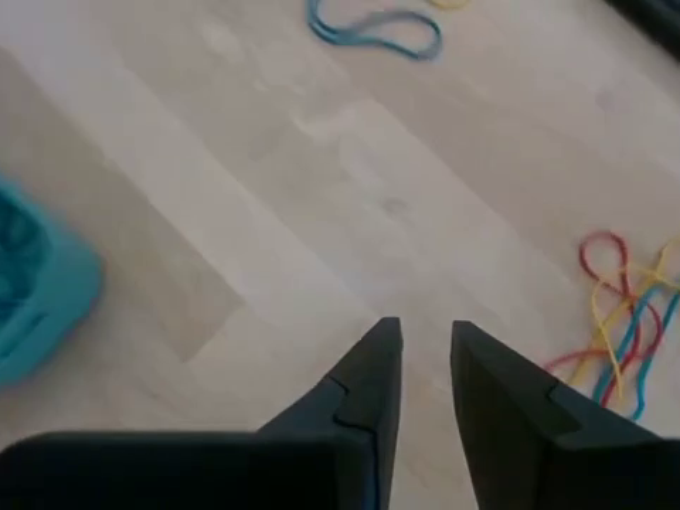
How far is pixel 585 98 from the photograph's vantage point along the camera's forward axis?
10.92 inches

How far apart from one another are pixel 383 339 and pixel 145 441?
6.0 cm

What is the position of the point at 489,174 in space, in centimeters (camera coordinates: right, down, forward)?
(9.1, -4.9, 27.2)

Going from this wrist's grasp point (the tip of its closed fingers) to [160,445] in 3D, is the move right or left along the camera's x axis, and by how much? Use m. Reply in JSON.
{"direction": "left", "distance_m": 0.035}

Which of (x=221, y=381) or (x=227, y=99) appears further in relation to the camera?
(x=227, y=99)

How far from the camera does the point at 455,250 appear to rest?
0.265 m

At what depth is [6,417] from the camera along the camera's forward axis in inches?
10.34

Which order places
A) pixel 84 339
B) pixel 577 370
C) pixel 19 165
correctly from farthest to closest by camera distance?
pixel 19 165
pixel 84 339
pixel 577 370

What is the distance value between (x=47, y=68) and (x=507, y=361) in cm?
33.2

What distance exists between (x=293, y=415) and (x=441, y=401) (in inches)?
8.13

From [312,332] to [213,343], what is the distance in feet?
0.182

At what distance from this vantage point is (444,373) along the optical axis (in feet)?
0.830

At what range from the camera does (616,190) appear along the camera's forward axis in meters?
0.266

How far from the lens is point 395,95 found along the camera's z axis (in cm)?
28.4

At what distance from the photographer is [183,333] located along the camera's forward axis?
0.871 feet

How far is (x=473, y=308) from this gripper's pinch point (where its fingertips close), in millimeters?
161

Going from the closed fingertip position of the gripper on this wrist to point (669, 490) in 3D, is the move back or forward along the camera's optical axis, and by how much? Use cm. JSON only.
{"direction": "back", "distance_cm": 7.2}

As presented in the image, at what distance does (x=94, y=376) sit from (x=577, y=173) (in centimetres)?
30.3

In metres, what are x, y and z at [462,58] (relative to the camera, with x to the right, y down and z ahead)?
(0.078, -0.125, 0.287)

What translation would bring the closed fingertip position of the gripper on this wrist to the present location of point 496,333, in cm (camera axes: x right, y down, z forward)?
(6.9, 2.5, 14.8)

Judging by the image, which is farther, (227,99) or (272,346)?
(227,99)

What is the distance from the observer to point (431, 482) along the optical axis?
9.56 inches

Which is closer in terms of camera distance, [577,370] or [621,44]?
[577,370]

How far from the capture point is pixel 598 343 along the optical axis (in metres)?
0.250

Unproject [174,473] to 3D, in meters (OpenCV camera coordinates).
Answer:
(-0.013, 0.017, 0.036)

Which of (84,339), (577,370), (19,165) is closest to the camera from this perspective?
(577,370)

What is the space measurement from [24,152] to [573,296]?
33.5cm
